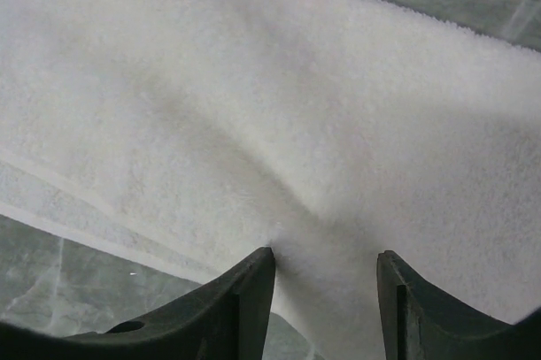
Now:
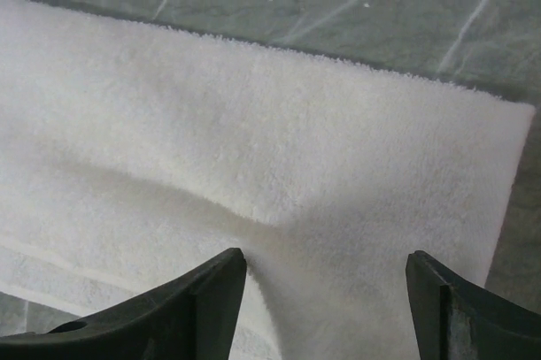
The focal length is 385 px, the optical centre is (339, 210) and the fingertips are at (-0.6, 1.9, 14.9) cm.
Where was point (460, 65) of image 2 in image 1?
out of view
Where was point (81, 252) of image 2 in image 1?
[131, 198]
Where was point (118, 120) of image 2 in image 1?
[191, 47]
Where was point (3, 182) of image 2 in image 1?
[44, 103]
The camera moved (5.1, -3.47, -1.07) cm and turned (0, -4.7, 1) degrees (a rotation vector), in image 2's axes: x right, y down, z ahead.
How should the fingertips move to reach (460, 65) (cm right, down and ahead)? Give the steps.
In image 1: out of view, so can't triangulate
Depth by eye ≈ 16.7 cm
Right of the camera = (x - centre x) * depth / focal length = (460 - 339) * 16.7 / 385 = 5.2 cm
Down from the camera = (y - centre y) * depth / focal length = (65 - 210) * 16.7 / 385 = -6.3 cm
Offset = (right, down, depth) - fingertips = (5.2, -6.3, 16.7) - (-0.6, 1.9, 14.9) = (5.8, -8.2, 1.8) cm
Between the fingers? no
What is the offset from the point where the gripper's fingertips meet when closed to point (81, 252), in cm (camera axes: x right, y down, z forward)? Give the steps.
In image 1: (131, 198)
Lens distortion: small
With the camera's turn undone = (131, 198) rotated by (0, 4.7, -1) degrees = (170, 202)
Shift in x = 170 - 81 = 89 px
Pixels from centre = 170 - 339 = -169 px
Depth = (focal length * move right - pixels from centre * move ahead) / shift = (385 * 5.1 - (-169) * (-1.07)) / 89 = (1963.5 - 180.83) / 89 = 1782.67 / 89 = 20.0 cm
Right of the camera = (x - centre x) * depth / focal length = (81 - 339) * 20.0 / 385 = -13.4 cm
Down from the camera = (y - centre y) * depth / focal length = (252 - 210) * 20.0 / 385 = 2.2 cm
Offset = (right, down, depth) - fingertips = (-13.4, 2.2, 20.0) - (-0.6, 1.9, 14.9) = (-12.8, 0.3, 5.1) cm
Between the fingers? no
